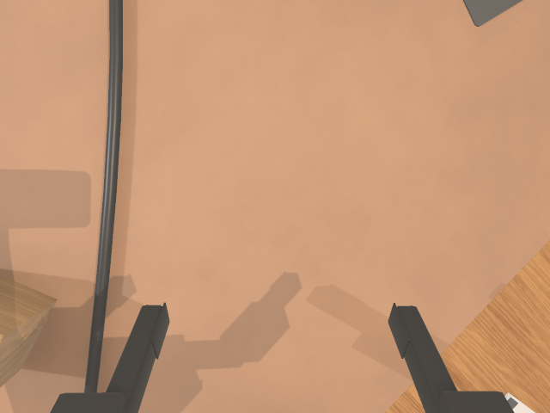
* **direct distance the spot at pixel (x=411, y=171)–the spot at pixel (x=469, y=27) (centimetres):** 9.9
* **distance between the spot at pixel (x=249, y=41) and the spot at pixel (x=429, y=217) (centimetres):** 15.6
* **spatial distance the spot at pixel (x=500, y=71) to the spot at pixel (x=271, y=217) (centimetres):** 17.8
* **farther from lens, the spot at pixel (x=500, y=71) or the spot at pixel (x=101, y=179):** spot at pixel (x=500, y=71)
